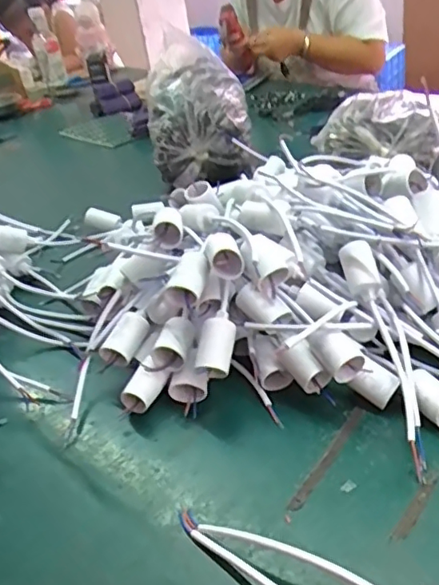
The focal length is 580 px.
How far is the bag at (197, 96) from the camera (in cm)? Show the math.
Edge pixels: (169, 25), (191, 183)
Actual size ~ 25.9 cm
Apparent size = sqrt((191 - 169)**2 + (183 - 25)**2) = 160 px
Distance from the camera = focal length * actual size / apparent size = 580 * 25.9 / 160 = 93.9 cm
